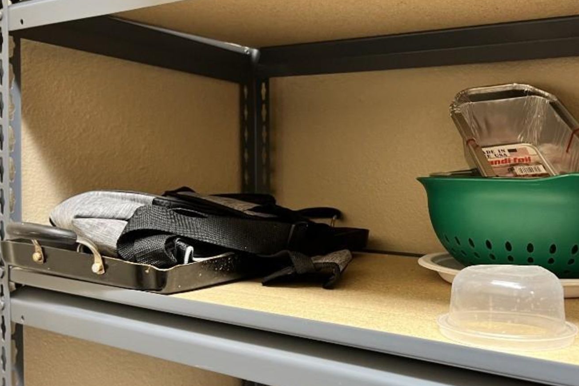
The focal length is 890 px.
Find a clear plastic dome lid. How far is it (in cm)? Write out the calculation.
Position in the image: (507, 309)
Endpoints: (450, 302), (576, 328)
Size in pixels = √((576 − 450)² + (328 − 302)²) = 129 px
Physical size ≈ 10.9 cm
Depth = focal length × physical size / size in pixels = 890 × 10.9 / 129 = 75.2 cm
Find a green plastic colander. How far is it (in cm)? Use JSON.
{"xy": [548, 219], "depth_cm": 85.1}
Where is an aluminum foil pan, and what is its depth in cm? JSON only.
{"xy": [524, 134], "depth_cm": 101.7}
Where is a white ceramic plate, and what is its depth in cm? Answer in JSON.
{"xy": [568, 284], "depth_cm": 85.0}
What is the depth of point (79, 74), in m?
1.073
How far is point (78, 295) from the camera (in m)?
0.945
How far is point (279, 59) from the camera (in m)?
1.264
